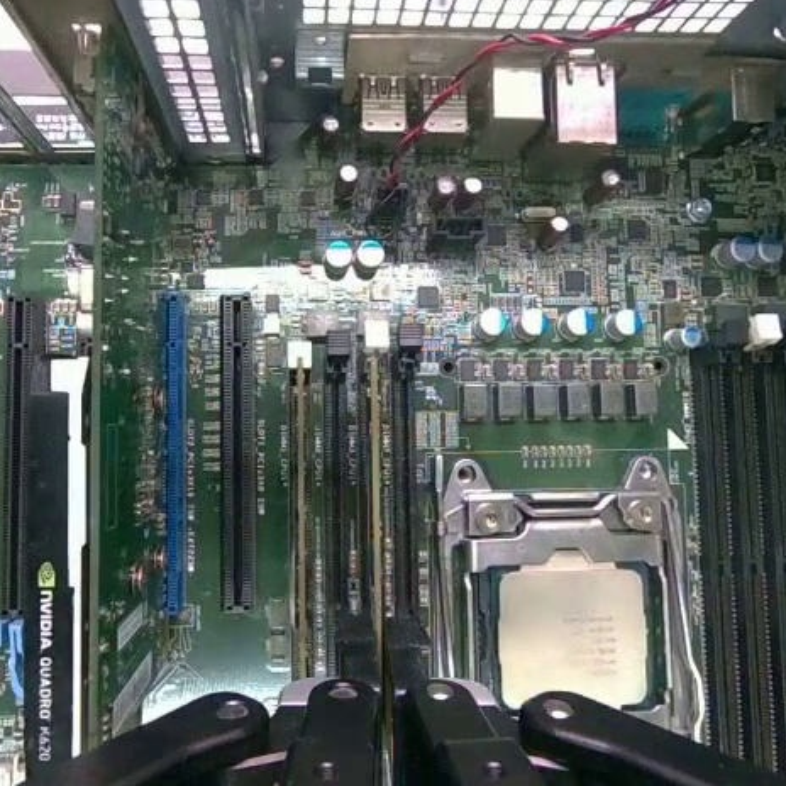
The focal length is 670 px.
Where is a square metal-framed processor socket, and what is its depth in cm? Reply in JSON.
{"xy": [571, 603], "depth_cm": 19.3}
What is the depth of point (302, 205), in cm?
20.5
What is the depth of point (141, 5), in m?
0.130
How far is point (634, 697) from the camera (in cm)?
19.2
